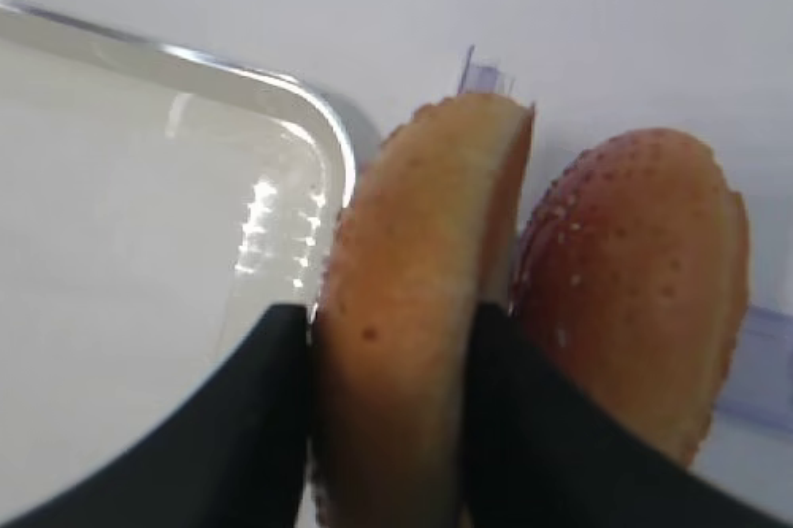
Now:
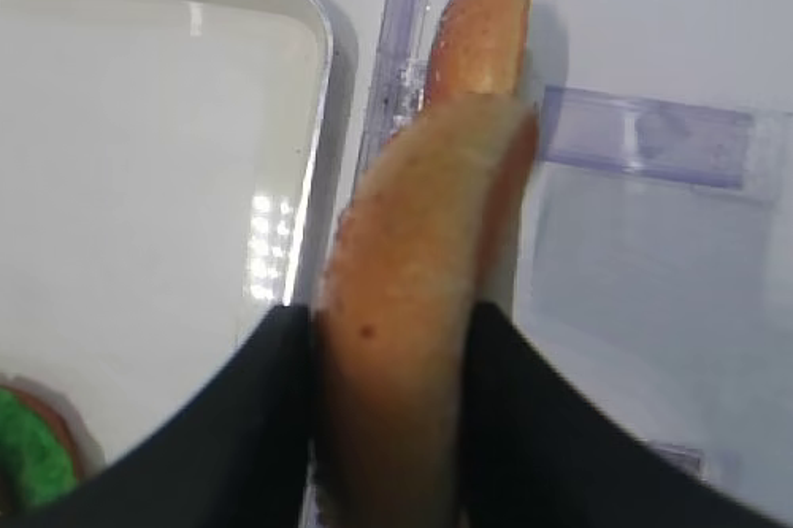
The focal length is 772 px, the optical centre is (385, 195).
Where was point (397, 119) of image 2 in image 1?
hidden
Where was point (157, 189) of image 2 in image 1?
[68, 355]
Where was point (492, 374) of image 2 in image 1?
on the gripper
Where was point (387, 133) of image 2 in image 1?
hidden
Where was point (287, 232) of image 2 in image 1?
hidden
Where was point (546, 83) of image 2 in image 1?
hidden
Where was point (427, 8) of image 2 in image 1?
hidden
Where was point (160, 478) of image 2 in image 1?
on the gripper
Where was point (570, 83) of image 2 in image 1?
hidden
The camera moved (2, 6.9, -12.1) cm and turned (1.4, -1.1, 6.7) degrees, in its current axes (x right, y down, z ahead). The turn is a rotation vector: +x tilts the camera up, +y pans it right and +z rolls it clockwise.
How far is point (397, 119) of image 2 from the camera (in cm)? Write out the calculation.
Same point in image 1: hidden, so can't triangulate
Estimated depth ≈ 35.0 cm
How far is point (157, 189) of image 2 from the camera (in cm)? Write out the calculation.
Same point in image 1: (68, 355)
Lens distortion: small
With the camera's turn undone = (68, 355) rotated by (-1.4, 1.1, -6.7) degrees = (105, 409)
Shift in y = 409 - 189 = 220 px
Pixels from centre = 409 - 195 = 214 px
Depth = (focal length * move down - pixels from centre * move ahead) / shift = (772 * 6.9 - 214 * (-12.1)) / 220 = (5326.8 - (-2589.4)) / 220 = 7916.2 / 220 = 36.0 cm
